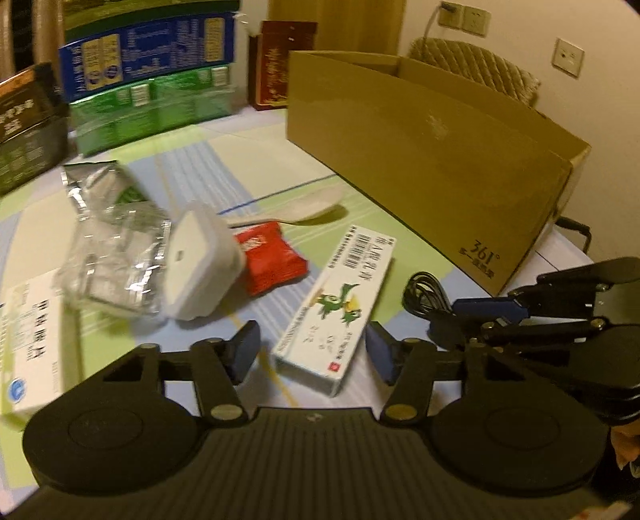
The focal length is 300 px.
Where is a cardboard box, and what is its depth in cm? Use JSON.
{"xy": [463, 163], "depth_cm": 19.1}
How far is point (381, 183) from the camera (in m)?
0.276
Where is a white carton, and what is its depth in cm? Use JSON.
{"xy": [316, 347], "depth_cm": 14.7}
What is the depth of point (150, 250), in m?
0.174
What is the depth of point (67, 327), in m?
0.144
